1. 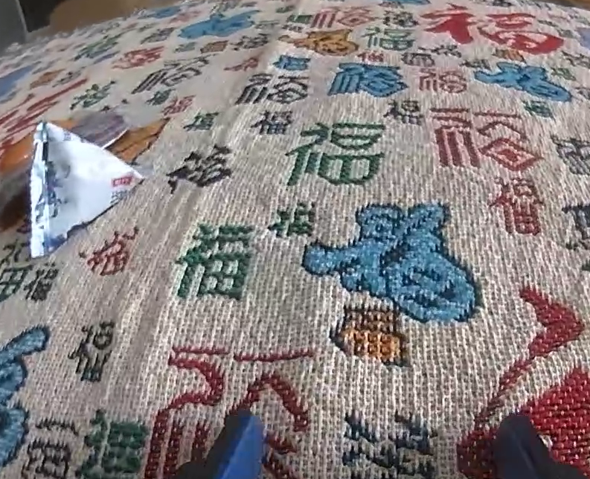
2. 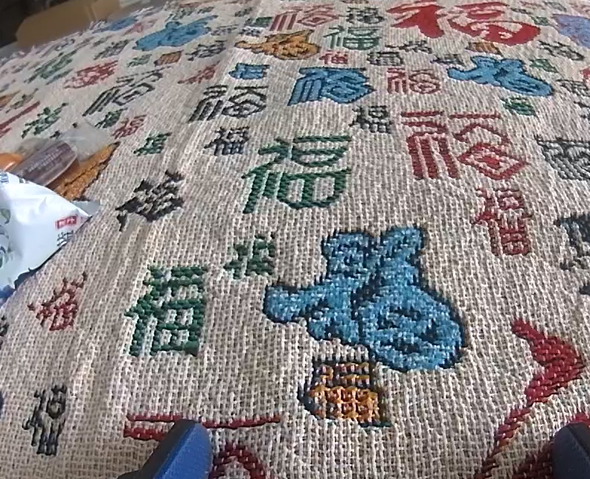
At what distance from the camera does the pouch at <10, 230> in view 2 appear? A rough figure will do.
About 0.16 m.
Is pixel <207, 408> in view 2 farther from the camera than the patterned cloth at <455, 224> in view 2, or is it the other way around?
The patterned cloth at <455, 224> in view 2 is further away.
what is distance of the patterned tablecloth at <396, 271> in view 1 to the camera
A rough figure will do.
0.16 m or so.
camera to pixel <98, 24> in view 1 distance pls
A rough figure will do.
It's 0.50 m away.
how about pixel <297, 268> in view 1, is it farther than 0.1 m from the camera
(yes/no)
Yes
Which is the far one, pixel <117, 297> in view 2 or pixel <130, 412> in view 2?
Pixel <117, 297> in view 2, by depth.
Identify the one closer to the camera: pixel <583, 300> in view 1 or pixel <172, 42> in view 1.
Pixel <583, 300> in view 1 sits closer.
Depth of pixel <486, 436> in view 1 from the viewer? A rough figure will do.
Depth: 0.11 m.
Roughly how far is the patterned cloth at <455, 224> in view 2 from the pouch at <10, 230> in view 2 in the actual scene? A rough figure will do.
roughly 0.17 m
